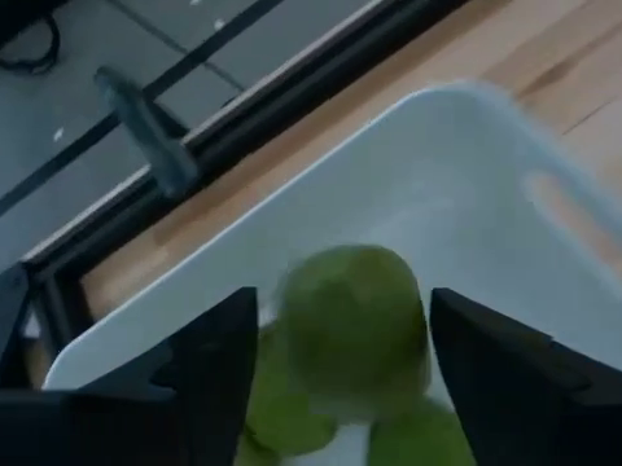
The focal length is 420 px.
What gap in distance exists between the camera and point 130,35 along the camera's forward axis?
4.991ft

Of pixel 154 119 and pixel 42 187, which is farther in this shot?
pixel 42 187

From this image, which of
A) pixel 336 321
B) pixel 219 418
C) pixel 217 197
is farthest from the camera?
pixel 217 197

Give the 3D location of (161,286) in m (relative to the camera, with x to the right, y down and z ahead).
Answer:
(-0.054, 0.019, 0.152)

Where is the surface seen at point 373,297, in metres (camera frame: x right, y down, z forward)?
(0.015, 0.016, 0.102)

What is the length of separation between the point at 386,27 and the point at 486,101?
11.9 cm

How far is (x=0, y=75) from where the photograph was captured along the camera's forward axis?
1680 millimetres

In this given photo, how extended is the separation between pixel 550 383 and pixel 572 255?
15.0cm

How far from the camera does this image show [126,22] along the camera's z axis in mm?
1546

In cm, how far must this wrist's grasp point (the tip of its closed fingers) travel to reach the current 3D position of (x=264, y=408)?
7.8

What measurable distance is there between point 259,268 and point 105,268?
0.14m

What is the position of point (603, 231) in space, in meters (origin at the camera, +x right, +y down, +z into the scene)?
(0.130, -0.001, 0.185)

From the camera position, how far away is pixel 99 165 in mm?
1399

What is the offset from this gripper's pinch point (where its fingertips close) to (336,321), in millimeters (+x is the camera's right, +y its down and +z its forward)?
(-4, 2, -7)

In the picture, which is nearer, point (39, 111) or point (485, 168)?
point (485, 168)

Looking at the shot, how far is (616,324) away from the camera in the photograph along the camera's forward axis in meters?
0.17

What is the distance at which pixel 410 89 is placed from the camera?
0.23 metres

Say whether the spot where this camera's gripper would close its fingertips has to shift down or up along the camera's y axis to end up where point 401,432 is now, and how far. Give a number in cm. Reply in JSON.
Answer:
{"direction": "down", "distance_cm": 5.7}

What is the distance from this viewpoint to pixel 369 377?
0.337 feet

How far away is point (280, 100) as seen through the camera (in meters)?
0.24

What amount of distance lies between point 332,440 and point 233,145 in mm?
163

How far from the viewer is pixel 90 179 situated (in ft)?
4.58

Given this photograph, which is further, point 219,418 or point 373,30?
point 373,30

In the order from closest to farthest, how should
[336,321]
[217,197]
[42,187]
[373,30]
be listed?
[336,321] → [373,30] → [217,197] → [42,187]

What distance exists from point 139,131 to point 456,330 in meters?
0.21

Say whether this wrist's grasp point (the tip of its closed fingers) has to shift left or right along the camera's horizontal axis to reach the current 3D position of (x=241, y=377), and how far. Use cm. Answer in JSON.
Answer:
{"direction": "left", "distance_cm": 2.5}

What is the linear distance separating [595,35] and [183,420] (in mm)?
254
